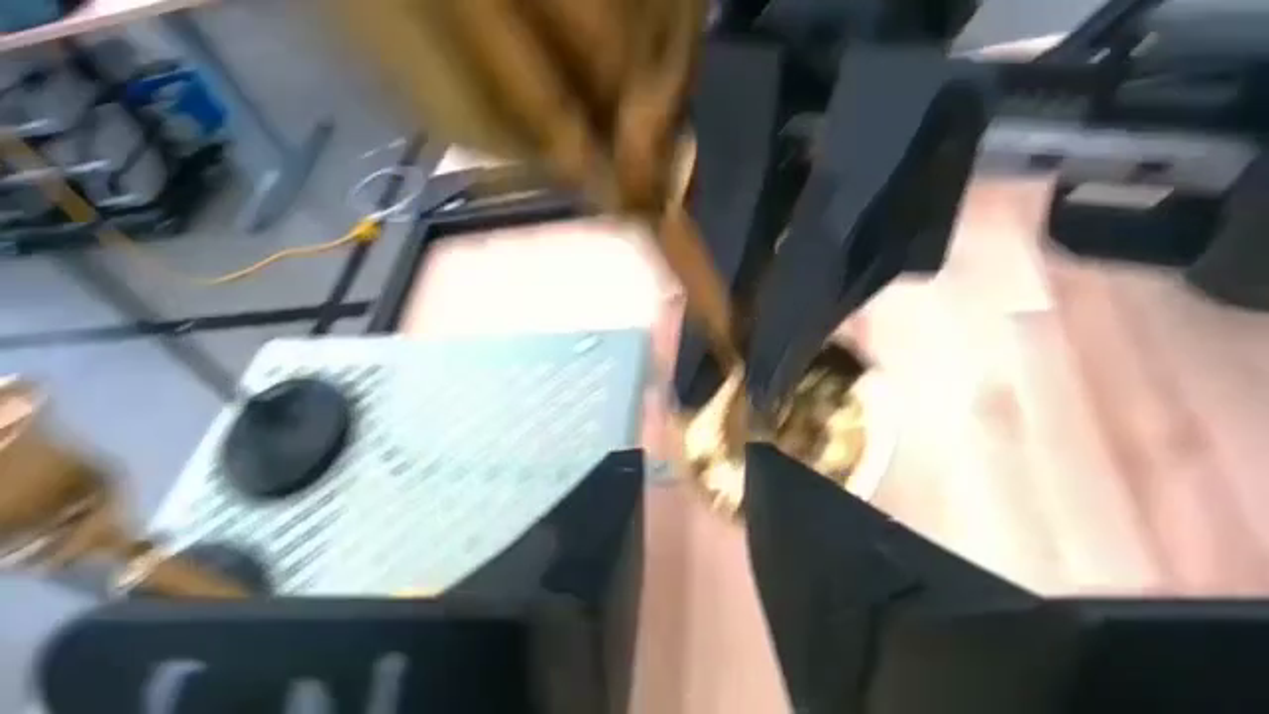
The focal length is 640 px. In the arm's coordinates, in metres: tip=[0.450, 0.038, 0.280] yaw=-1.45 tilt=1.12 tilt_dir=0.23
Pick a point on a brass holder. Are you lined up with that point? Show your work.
Brass holder: pixel (64, 532)
Spot straight below the gripper: below the image
Offset right in the image ≈ -0.127 m
Offset up in the image ≈ 0.001 m
Image right, in the arm's axes = (cos(yaw), sin(yaw)) = (cos(-1.45), sin(-1.45)) = (0.121, -0.993)
Image up, in the arm's axes = (-sin(yaw), cos(yaw)) = (0.993, 0.121)
Move = offset right × image right + offset up × image up = -0.127 × (0.121, -0.993) + 0.001 × (0.993, 0.121) = (-0.014, 0.126) m
Goal = tip + move = (0.450, 0.038) + (-0.014, 0.126) = (0.436, 0.164) m
Length of the move = √((-0.014)² + 0.126²) = 0.127 m
Lined up (within 0.02 m)? 0.127 ≥ 0.02, so no
